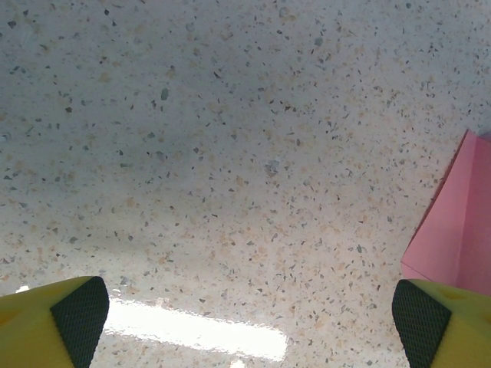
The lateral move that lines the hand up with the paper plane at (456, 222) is 13.6 centimetres right.
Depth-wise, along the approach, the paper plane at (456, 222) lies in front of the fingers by 9.6 centimetres.
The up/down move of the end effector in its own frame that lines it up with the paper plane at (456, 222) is 3.8 centimetres down.
